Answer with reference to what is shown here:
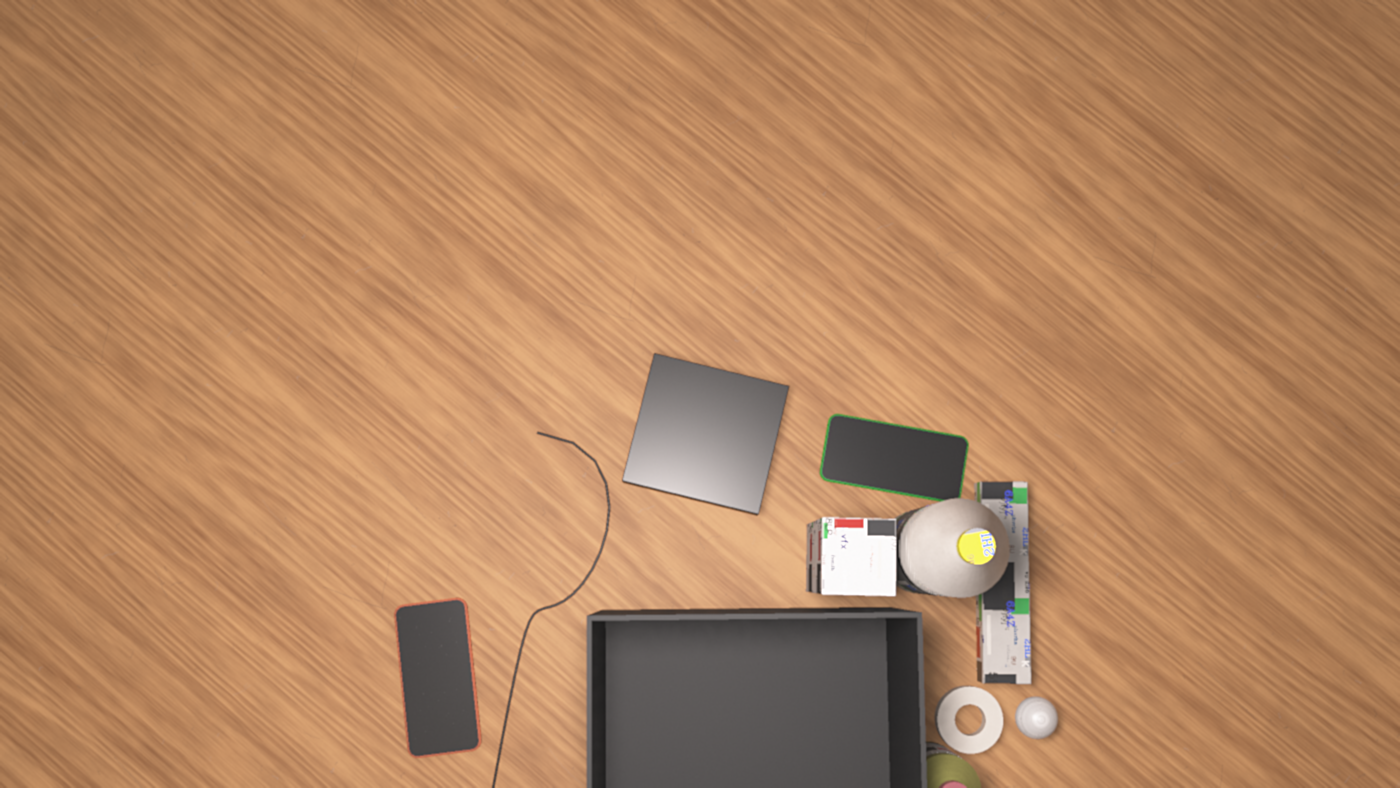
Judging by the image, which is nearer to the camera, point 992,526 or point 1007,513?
point 992,526

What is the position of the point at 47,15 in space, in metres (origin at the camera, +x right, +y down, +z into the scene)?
(-0.713, -0.414, 1.605)

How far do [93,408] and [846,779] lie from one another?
879 mm

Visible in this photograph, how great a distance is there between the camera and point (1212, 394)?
5.123 ft

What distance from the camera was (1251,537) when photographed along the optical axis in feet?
5.06

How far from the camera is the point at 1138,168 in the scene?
159.1cm

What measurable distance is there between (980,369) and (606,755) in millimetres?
563

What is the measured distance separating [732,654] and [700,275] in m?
0.40

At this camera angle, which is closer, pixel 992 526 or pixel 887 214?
pixel 992 526

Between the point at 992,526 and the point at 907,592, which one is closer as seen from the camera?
the point at 992,526

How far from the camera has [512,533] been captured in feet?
5.05

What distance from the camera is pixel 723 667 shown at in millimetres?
1521

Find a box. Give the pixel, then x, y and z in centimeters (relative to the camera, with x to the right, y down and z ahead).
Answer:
(851,556), at (13.9, 14.9, 134.7)

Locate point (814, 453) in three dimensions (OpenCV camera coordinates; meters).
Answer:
(0.121, 0.063, 1.551)

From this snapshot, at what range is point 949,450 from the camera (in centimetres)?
154.4

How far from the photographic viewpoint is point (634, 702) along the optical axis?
1516mm

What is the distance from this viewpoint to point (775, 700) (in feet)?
4.98

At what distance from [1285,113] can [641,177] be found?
27.73 inches
